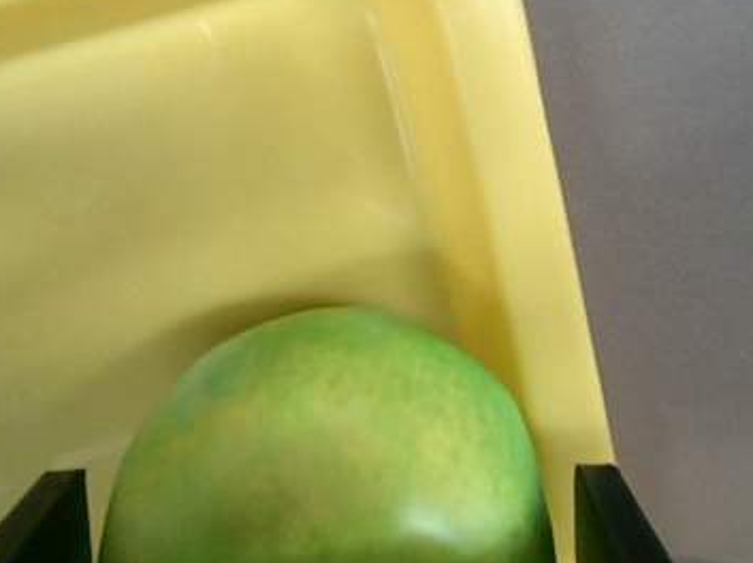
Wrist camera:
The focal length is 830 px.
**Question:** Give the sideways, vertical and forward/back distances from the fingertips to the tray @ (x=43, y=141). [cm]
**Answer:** left 5.7cm, up 6.7cm, forward 0.9cm

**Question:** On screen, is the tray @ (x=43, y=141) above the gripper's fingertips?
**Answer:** yes

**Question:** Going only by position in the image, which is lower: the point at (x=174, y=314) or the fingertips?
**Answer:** the fingertips

